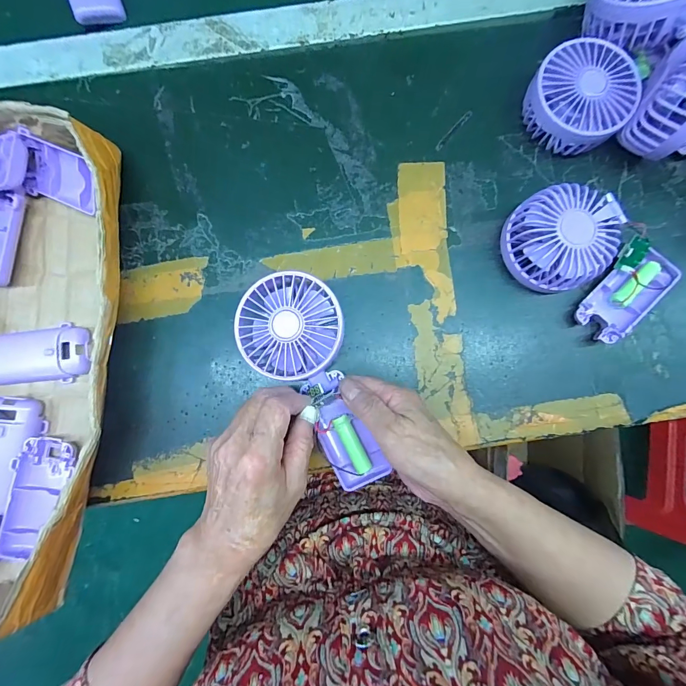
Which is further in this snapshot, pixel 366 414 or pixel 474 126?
pixel 474 126

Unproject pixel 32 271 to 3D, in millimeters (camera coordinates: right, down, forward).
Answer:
(-282, -65, 333)

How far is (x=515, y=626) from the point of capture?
216 mm

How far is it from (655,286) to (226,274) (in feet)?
1.255

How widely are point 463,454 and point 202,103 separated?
389 mm

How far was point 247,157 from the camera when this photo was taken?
13.66 inches

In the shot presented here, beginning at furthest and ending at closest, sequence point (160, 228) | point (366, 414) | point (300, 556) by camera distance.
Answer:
point (160, 228) → point (300, 556) → point (366, 414)

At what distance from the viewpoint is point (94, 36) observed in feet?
1.151

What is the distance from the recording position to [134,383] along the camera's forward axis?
33.2 centimetres

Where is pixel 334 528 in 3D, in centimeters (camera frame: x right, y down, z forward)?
(-0.8, 16.9, 33.3)

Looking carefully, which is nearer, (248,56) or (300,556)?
(300,556)

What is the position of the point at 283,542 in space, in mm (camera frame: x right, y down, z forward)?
(-56, 188, 345)

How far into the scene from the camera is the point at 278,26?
1.154 ft

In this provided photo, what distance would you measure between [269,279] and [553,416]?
27.4 cm

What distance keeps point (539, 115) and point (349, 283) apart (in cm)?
22.0

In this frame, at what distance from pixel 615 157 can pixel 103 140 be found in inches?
18.27

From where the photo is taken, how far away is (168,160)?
346mm

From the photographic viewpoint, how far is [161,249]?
13.37 inches

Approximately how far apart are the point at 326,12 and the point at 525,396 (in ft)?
1.338

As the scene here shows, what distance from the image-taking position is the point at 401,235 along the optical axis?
34.2cm

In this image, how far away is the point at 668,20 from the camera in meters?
0.292

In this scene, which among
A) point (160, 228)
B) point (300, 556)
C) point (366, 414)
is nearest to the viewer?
point (366, 414)
